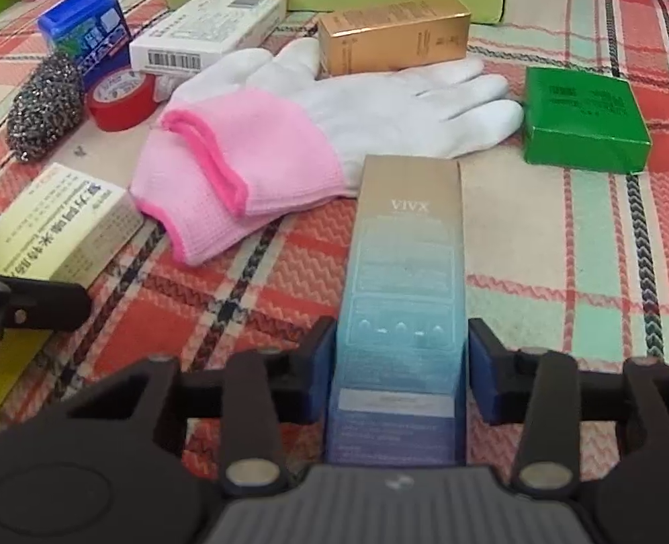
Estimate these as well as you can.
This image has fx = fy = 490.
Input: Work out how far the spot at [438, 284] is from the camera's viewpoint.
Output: Depth: 0.141 meters.
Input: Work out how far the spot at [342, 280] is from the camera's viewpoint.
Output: Depth: 0.188 meters.
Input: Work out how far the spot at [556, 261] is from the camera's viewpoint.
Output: Depth: 0.183 meters.
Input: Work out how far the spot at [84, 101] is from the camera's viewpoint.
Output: Depth: 0.282 meters.
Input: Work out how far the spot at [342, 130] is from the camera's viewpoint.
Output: Depth: 0.217 meters.
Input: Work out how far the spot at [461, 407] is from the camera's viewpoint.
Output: Depth: 0.120 meters.
